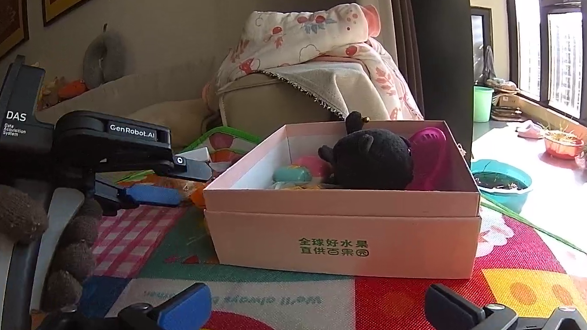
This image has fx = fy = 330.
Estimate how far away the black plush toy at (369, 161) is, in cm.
32.6
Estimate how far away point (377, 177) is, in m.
0.309
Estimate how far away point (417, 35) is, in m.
0.847
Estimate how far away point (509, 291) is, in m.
0.197
